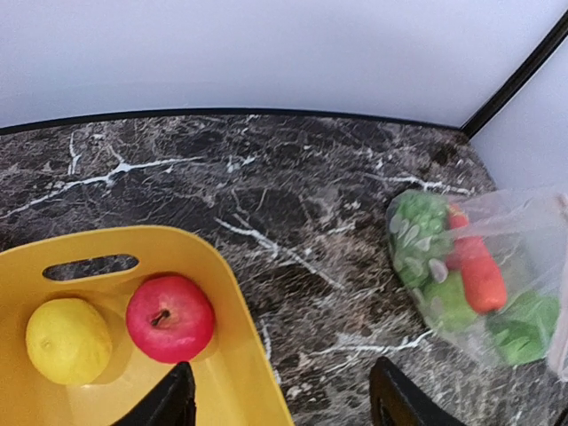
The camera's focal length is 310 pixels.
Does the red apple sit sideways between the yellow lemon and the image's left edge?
No
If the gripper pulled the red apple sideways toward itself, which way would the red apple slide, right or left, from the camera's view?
Right
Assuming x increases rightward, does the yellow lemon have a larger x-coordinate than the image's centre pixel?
No
